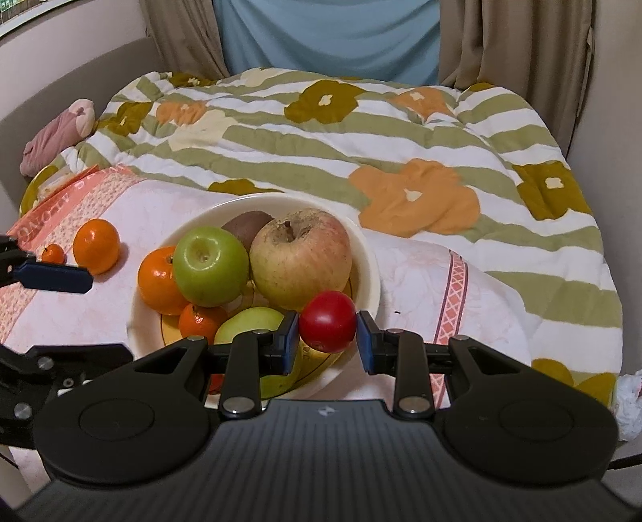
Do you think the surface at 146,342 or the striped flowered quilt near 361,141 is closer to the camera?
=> The surface at 146,342
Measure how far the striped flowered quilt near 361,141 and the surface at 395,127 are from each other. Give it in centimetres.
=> 9.5 cm
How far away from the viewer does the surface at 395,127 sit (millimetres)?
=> 701 mm
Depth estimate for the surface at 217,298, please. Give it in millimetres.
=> 179 mm
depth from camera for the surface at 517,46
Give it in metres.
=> 0.710 m
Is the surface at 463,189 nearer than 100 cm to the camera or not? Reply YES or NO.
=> YES
